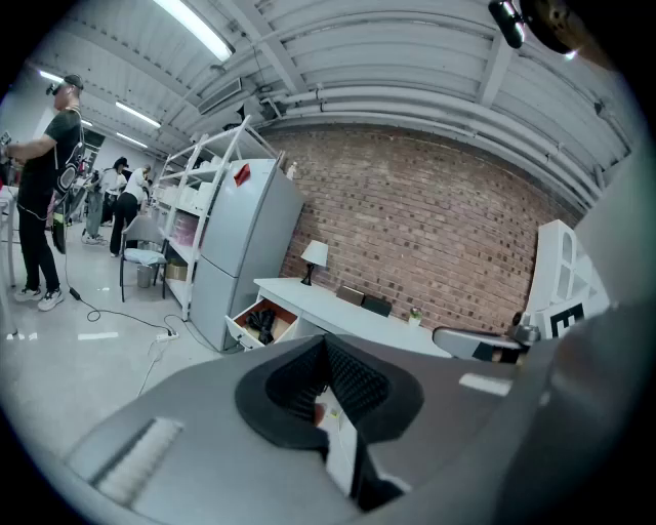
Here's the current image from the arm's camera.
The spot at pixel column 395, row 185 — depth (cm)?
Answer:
125.4cm or so.
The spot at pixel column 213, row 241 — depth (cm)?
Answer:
103.5cm or so.
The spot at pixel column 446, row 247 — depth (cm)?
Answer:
108.6cm or so.
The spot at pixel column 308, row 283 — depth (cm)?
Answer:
126.9cm or so.
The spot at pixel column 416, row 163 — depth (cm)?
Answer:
119.9cm or so.
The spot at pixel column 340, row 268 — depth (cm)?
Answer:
134.6cm or so.
